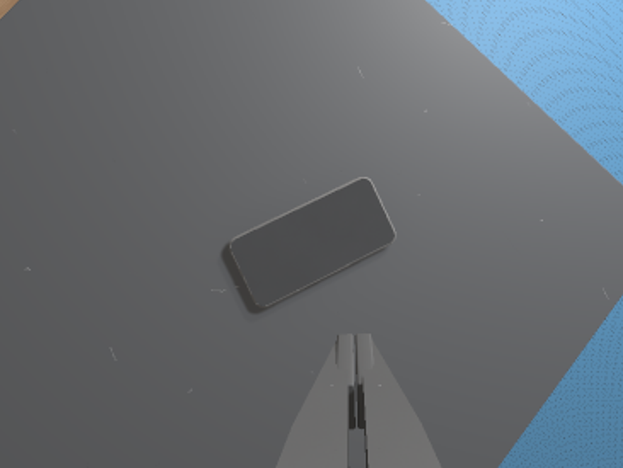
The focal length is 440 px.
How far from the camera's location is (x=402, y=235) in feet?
1.52

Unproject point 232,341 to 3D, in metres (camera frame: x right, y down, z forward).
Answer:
(-0.074, 0.101, 0.461)

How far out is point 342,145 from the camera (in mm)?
449

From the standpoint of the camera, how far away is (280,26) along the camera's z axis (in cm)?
43.2

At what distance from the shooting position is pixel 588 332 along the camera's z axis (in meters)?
0.49

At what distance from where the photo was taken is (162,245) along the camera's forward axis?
44.7cm

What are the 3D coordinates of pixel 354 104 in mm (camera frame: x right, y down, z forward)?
(47, -136, 445)

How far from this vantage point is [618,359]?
4.230 ft

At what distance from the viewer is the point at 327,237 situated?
449 mm

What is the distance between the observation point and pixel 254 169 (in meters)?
0.45

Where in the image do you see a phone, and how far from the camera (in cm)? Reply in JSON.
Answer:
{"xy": [312, 242], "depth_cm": 44.8}
